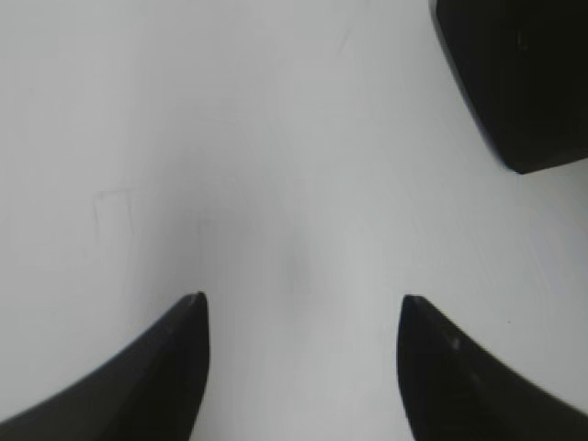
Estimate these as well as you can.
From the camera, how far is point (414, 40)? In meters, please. 0.354 m, roughly.
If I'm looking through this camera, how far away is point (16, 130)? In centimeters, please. Somewhere near 36.5 cm.
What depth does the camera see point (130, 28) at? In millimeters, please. 369 mm from the camera.
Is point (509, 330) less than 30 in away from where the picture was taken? Yep
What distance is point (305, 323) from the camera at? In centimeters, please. 33.5 cm.
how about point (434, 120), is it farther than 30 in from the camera Nope
